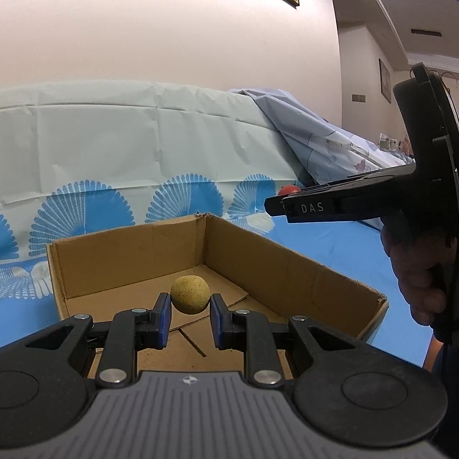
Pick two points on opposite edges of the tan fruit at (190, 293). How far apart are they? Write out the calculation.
Real size ≈ 2.4 cm
Edges: (186, 275), (195, 314)
Size in pixels = √((195 − 186)² + (314 − 275)²) = 40 px
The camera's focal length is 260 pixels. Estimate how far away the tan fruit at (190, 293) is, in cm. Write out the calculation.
Depth = focal length × real size ÷ size in pixels = 260 × 2.4 ÷ 40 = 15.6 cm
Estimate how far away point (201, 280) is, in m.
0.155
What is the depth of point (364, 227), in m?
0.807
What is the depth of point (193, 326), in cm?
35.3
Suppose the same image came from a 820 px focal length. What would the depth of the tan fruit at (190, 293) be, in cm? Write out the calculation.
Depth = focal length × real size ÷ size in pixels = 820 × 2.4 ÷ 40 = 49.2 cm
